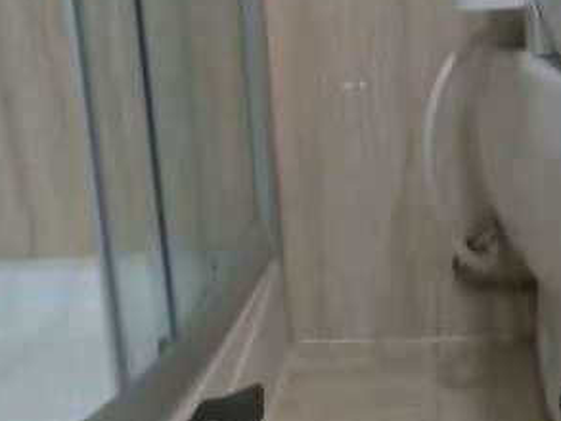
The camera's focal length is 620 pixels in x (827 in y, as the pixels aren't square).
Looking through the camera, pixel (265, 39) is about 104.7 cm away.
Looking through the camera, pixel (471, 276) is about 104.3 cm away.
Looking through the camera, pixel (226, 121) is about 104.4 cm away.
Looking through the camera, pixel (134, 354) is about 71.5 cm away.
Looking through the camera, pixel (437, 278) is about 105.0 cm away.
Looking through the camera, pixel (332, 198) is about 106.4 cm away.
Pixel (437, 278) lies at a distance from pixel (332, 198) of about 21.0 cm.
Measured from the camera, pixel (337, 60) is 101.6 cm away.
